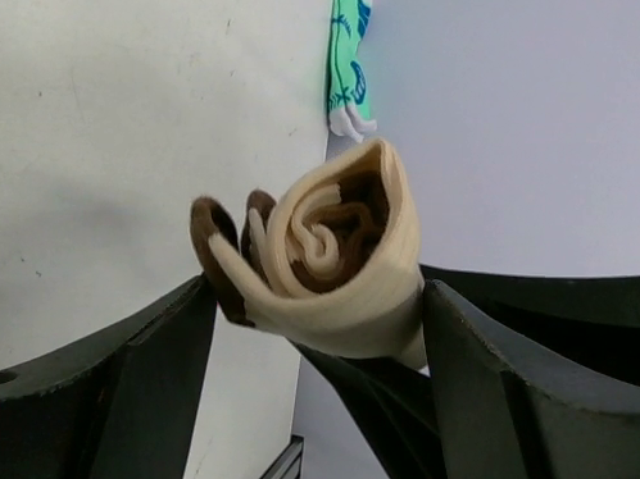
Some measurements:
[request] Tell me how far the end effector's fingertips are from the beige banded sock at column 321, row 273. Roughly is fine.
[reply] 3 cm from the fingertips.
